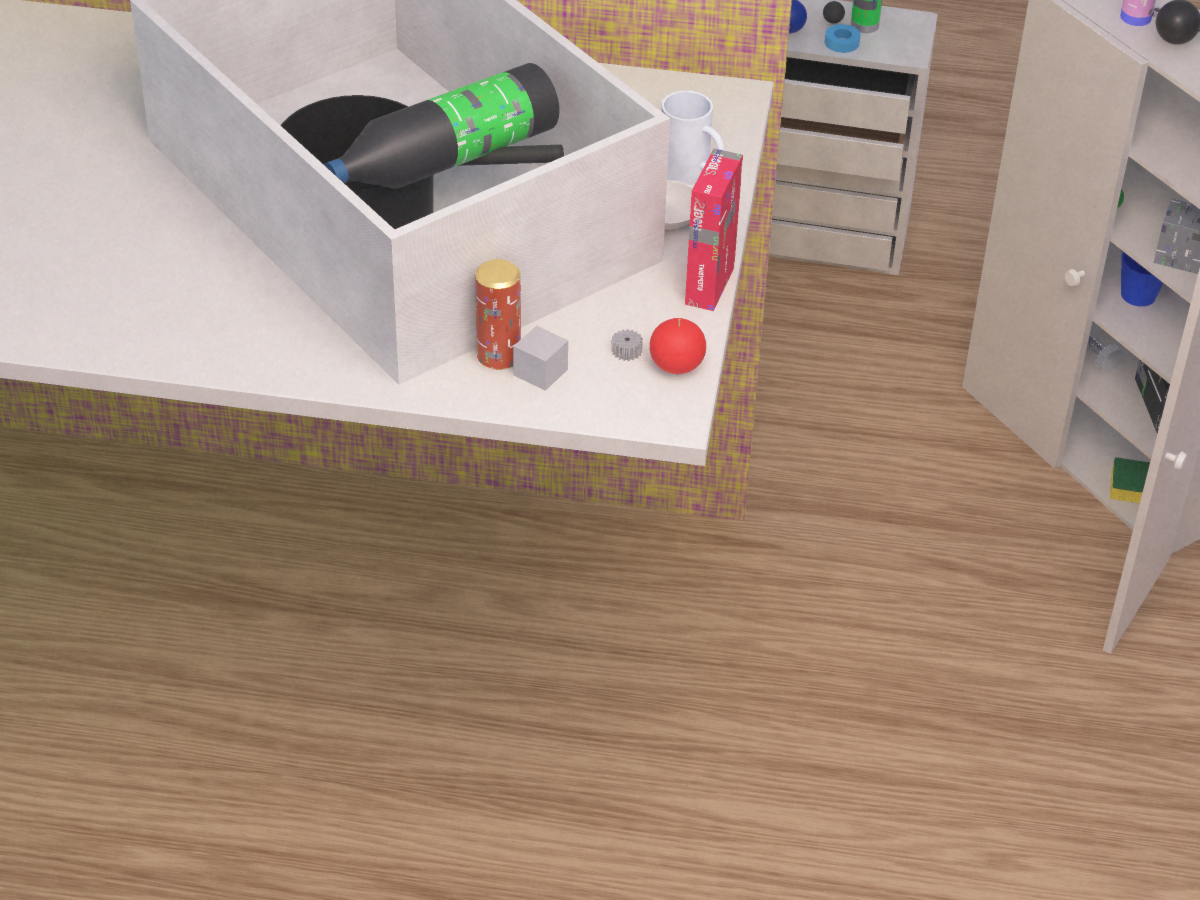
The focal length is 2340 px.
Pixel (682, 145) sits 3.03 meters from the camera.
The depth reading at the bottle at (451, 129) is 2.84 meters.
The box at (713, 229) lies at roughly 2.80 meters from the camera.
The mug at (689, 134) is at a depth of 3.02 meters.
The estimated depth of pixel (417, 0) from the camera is 3.18 meters.
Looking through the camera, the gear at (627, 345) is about 2.81 meters away.
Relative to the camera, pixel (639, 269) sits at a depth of 2.94 meters.
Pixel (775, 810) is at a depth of 3.52 meters.
